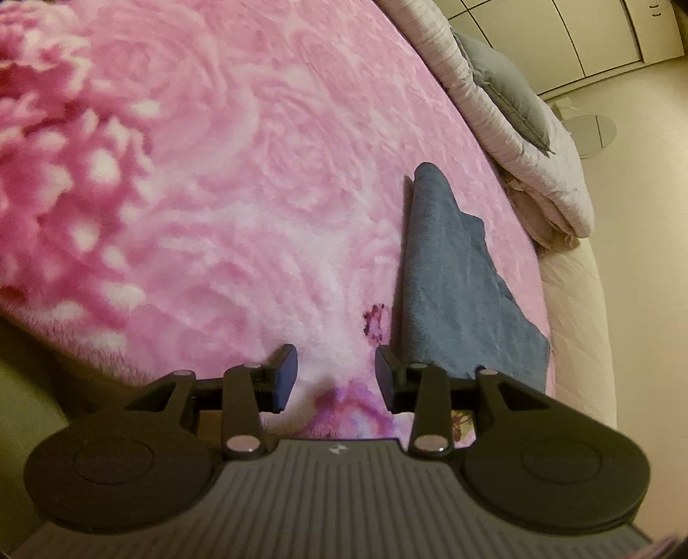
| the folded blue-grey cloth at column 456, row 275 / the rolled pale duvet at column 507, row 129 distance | 721 millimetres |
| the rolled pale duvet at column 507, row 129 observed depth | 776 millimetres |
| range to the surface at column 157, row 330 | 115 millimetres |
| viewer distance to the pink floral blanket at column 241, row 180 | 164 millimetres |
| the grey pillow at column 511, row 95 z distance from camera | 738 millimetres |
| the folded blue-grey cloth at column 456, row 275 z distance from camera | 328 millimetres |
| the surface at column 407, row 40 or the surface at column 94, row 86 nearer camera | the surface at column 94, row 86 |
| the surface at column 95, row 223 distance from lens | 100 millimetres |
